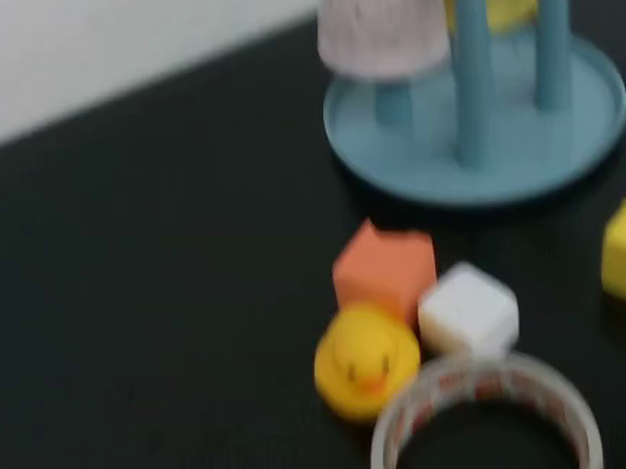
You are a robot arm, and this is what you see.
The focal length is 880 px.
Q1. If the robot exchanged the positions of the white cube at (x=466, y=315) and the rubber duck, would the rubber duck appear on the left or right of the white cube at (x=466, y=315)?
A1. right

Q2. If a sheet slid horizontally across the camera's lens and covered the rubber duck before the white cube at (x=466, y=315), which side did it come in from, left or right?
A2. left

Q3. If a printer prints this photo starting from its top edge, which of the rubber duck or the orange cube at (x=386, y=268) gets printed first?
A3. the orange cube

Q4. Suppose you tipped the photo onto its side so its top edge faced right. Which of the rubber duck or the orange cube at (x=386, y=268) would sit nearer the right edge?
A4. the orange cube

